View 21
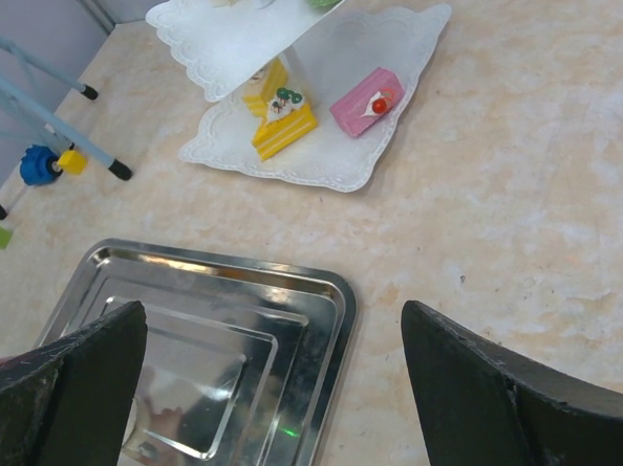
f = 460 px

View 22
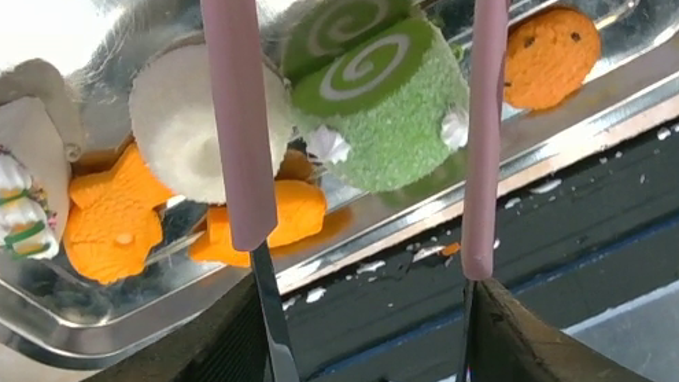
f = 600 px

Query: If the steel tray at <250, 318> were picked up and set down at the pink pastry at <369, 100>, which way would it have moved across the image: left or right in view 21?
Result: right
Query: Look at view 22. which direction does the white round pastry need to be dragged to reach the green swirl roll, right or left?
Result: right
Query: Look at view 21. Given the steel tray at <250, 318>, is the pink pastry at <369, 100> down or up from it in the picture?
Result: up
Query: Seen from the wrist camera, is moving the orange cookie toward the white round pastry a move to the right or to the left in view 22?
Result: left
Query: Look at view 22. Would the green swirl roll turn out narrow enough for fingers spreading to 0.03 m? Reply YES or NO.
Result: NO.
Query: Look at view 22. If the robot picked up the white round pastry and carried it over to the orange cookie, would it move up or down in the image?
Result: up
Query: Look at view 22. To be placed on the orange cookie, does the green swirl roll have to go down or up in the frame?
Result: up
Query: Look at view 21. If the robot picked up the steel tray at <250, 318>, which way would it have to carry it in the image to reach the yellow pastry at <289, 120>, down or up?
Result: up
